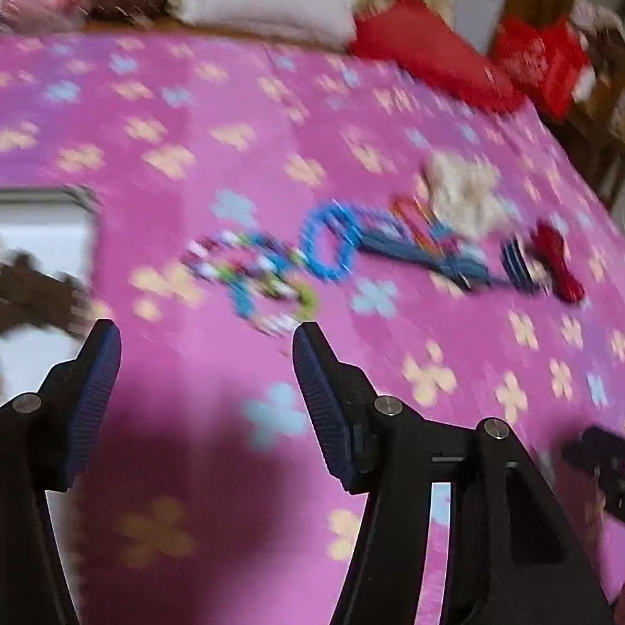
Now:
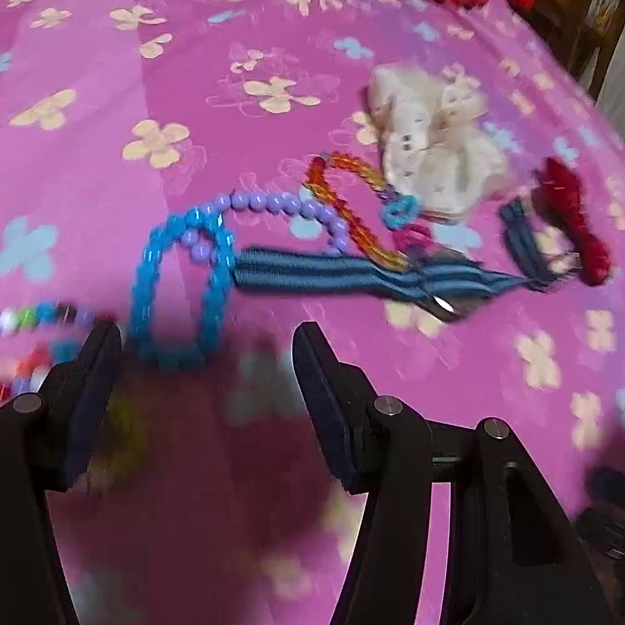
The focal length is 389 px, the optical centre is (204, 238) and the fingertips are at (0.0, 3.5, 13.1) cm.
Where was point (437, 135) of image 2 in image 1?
[466, 196]
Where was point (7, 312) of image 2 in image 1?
[232, 233]
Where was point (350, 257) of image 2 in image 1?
[415, 247]
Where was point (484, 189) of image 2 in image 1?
[490, 227]
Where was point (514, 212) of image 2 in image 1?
[510, 244]
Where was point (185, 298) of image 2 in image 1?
[331, 249]
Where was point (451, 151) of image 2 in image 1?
[472, 204]
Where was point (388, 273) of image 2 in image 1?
[435, 258]
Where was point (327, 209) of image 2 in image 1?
[402, 222]
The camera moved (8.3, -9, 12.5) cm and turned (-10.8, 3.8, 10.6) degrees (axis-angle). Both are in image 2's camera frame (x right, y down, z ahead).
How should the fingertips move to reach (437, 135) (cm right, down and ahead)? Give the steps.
In image 1: (466, 196)
Lens distortion: too large to triangulate
Depth ≈ 20.3 cm
Right of the camera ≈ 14.4 cm
Down from the camera ≈ -6.3 cm
From the fingertips = (right, down, depth) − fingertips = (14.4, -6.3, 20.3) − (0.0, 3.5, 13.1) = (14.4, -9.8, 7.2) cm
Between the fingers? no
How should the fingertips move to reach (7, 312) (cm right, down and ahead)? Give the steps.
In image 1: (232, 233)
Lens distortion: too large to triangulate
Depth ≈ 15.3 cm
Right of the camera ≈ -8.7 cm
Down from the camera ≈ 3.3 cm
From the fingertips = (right, down, depth) − fingertips = (-8.7, 3.3, 15.3) − (0.0, 3.5, 13.1) = (-8.7, -0.2, 2.2) cm
Between the fingers? no
